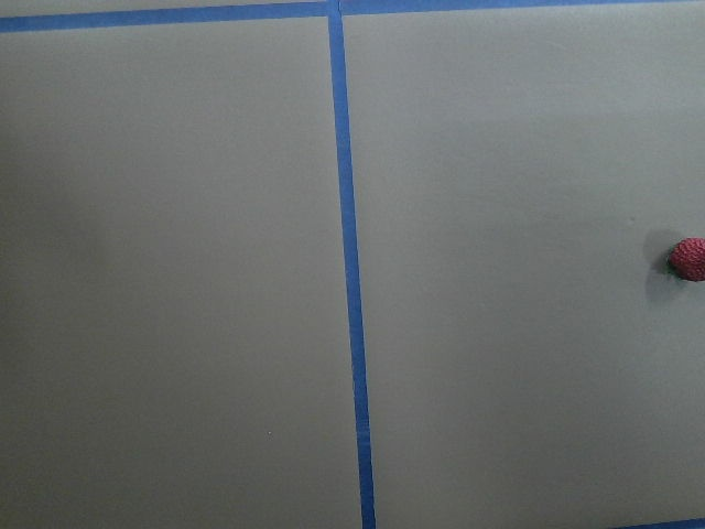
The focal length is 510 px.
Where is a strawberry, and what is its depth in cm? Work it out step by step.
Position in the image: (686, 259)
Edges: (686, 239), (686, 279)
Apparent size = 279 − 239 = 40 px
Real size ≈ 2.8 cm
Depth = focal length × real size ÷ apparent size = 510 × 2.8 ÷ 40 = 35.7 cm
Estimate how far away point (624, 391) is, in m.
0.376
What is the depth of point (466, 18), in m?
0.351
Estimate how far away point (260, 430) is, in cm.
36.2
